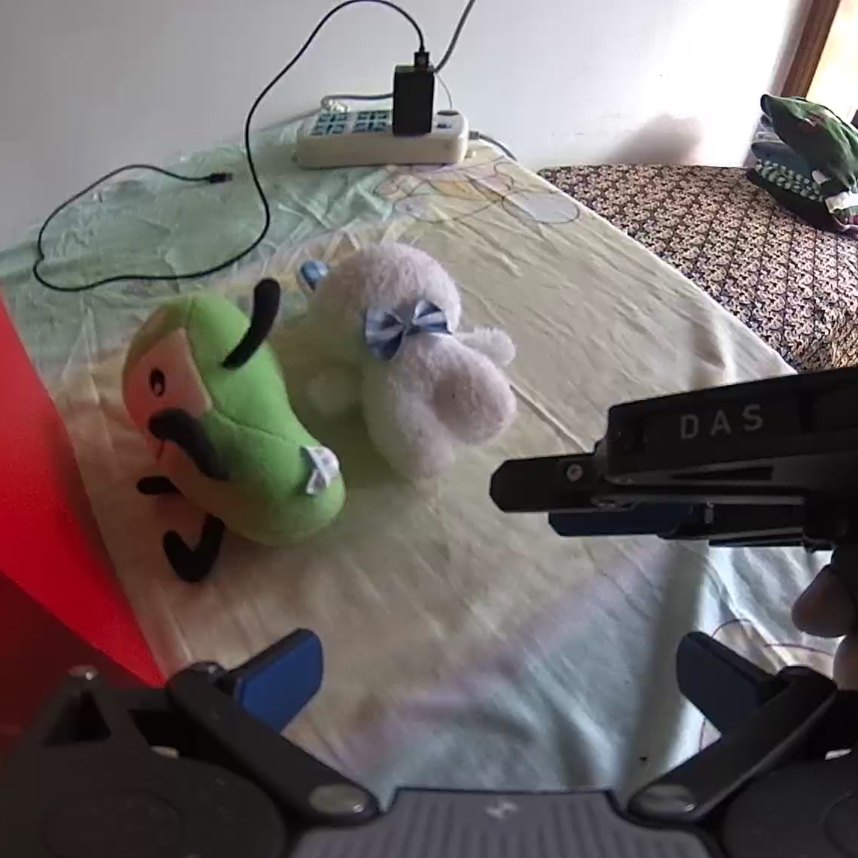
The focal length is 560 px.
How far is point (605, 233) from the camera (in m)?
0.417
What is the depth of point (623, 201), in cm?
73.6
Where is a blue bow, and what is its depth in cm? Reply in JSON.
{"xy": [385, 331], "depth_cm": 23.5}
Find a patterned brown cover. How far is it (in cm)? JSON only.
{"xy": [828, 300], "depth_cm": 67.5}
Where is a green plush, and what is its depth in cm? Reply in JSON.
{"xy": [201, 381], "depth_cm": 19.0}
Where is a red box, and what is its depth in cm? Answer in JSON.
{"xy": [38, 609], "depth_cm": 10.8}
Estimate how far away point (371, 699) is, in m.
0.196
